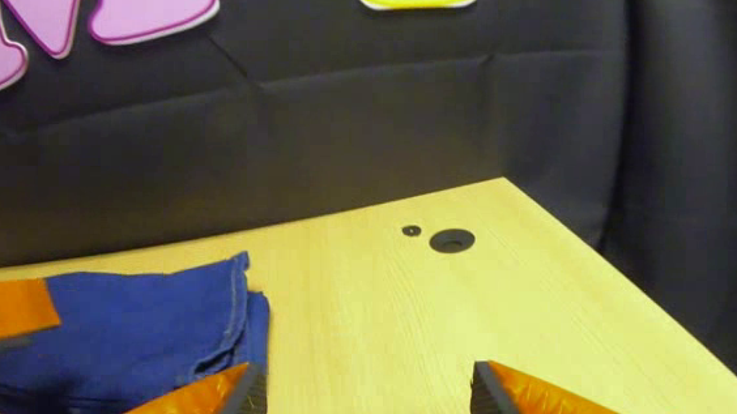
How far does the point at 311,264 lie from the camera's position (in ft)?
1.626

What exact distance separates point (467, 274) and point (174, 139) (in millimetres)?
388

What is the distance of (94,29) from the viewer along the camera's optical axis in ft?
1.166

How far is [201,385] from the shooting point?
0.124 m

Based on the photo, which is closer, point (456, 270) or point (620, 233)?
point (456, 270)

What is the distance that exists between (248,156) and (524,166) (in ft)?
1.331

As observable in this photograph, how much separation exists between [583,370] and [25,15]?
707 millimetres

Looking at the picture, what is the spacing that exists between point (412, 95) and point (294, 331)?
34.3cm

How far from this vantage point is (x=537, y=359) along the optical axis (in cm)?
31.3

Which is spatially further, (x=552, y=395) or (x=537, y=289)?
(x=537, y=289)

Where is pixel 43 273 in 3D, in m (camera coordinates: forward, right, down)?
(0.523, -0.528, 0.133)

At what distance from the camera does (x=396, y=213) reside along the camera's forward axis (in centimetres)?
57.3

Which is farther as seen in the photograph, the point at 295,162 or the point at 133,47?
the point at 295,162

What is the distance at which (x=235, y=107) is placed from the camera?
46.3 cm

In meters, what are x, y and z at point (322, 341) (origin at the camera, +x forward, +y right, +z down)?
(0.376, -0.043, 0.145)

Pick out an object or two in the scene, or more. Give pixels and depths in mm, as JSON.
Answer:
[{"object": "black cloth wall", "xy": [691, 99], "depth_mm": 464}, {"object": "folded jeans", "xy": [130, 338], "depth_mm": 360}]

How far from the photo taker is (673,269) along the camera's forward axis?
55.9cm

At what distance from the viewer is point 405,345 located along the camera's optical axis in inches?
14.06
